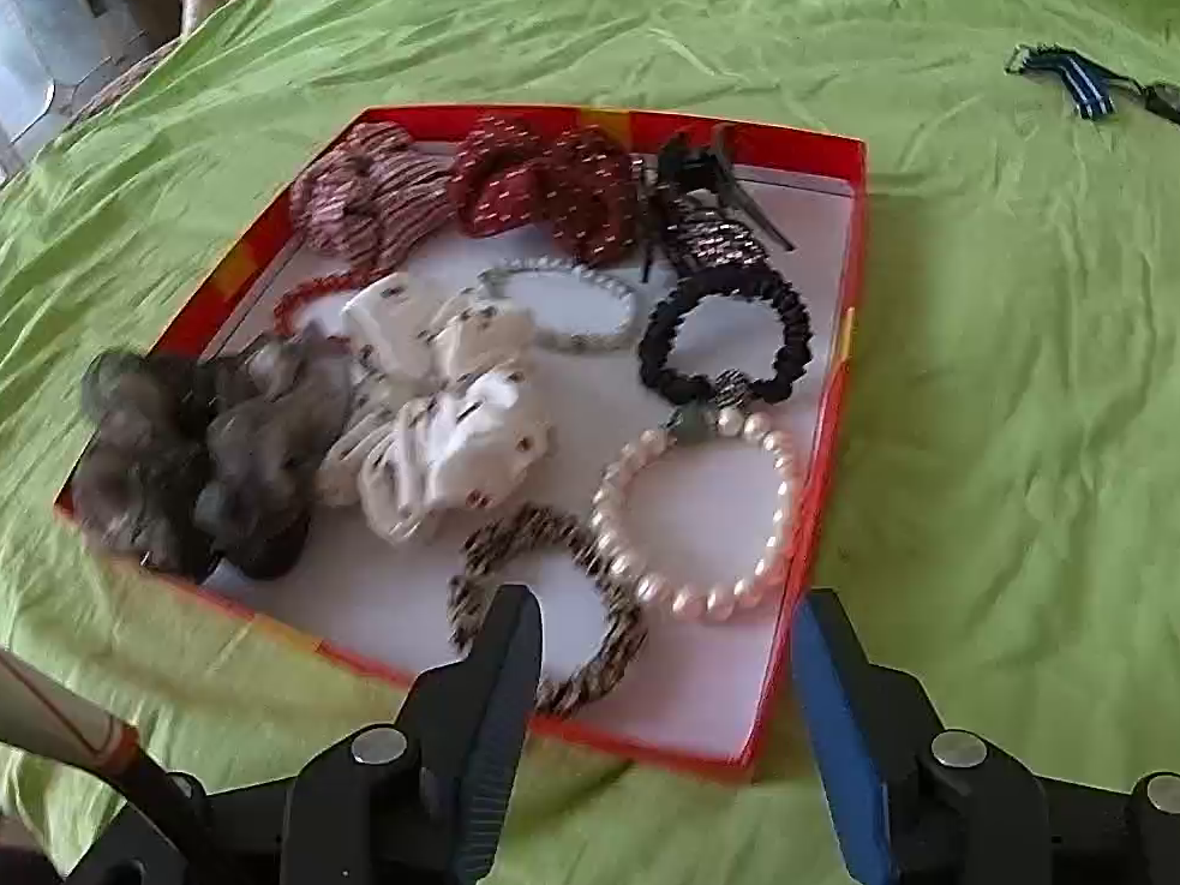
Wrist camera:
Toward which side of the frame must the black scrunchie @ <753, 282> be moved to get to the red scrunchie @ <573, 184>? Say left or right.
Left
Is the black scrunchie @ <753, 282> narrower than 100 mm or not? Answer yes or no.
Yes
